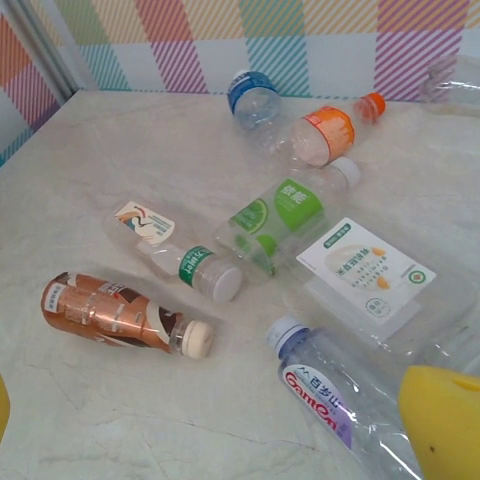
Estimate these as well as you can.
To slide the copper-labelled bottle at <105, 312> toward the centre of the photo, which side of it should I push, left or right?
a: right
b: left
b
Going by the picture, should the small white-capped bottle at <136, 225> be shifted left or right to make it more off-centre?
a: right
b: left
b
